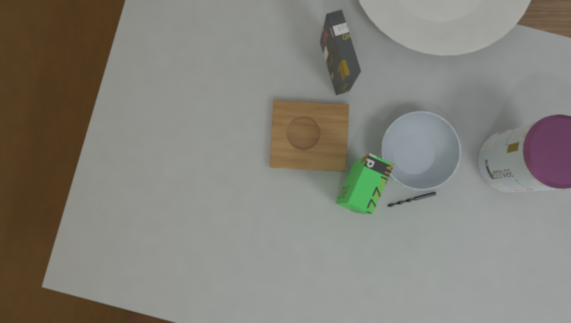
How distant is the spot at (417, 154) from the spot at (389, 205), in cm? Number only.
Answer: 6.4
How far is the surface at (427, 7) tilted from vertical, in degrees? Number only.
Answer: 90
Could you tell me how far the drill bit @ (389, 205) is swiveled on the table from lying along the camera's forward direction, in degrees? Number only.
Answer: 72
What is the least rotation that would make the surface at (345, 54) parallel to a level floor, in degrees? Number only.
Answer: 0
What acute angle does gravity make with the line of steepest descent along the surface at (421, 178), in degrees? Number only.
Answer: 47
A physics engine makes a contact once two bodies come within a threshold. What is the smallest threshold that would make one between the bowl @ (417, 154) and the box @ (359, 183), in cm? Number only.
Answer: 0.7
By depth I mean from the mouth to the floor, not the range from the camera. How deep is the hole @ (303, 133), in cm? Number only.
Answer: 0.8
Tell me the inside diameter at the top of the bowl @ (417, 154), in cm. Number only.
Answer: 7.9
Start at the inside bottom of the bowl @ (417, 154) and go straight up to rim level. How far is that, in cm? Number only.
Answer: 3.2
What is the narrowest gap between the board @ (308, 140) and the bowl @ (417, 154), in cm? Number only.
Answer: 3.6
